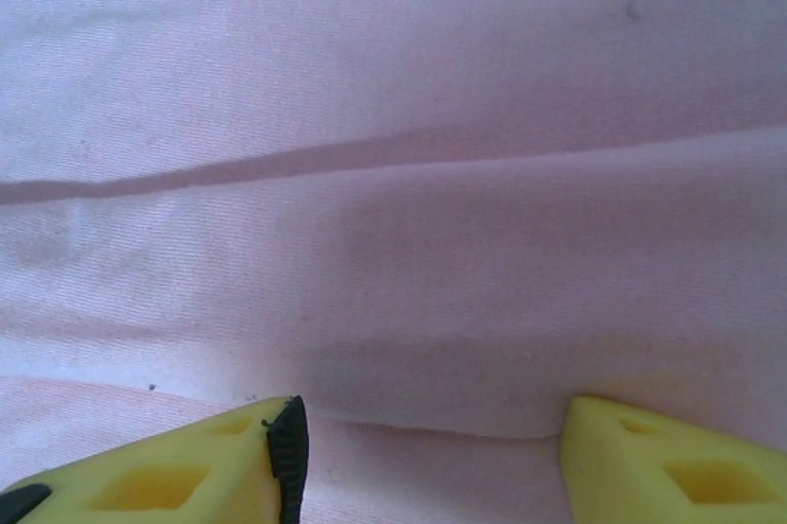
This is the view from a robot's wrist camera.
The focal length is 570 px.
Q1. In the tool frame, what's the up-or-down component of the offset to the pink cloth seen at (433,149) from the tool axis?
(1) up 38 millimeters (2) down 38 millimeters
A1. (1) up 38 millimeters

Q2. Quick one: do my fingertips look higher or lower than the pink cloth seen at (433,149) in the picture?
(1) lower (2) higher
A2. (1) lower

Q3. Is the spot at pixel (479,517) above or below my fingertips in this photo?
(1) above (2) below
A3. (2) below

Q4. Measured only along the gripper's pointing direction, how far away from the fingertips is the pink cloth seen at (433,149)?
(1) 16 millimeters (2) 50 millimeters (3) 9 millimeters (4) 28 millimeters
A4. (4) 28 millimeters

